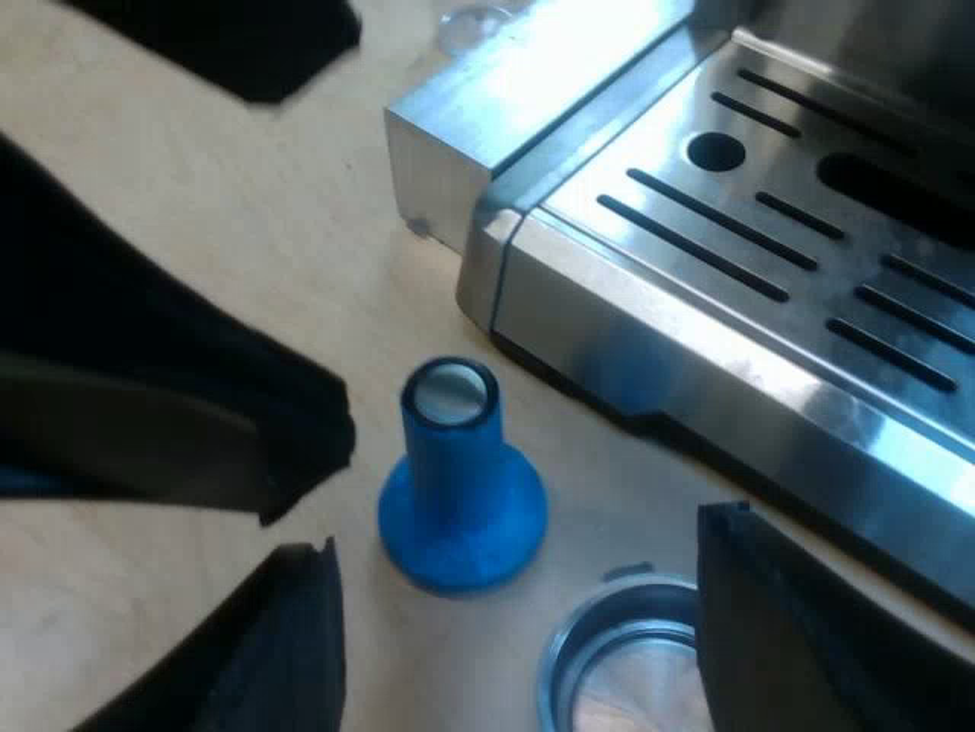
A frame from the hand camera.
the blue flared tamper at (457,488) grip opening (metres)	0.045
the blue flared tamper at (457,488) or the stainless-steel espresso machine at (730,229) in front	blue flared tamper
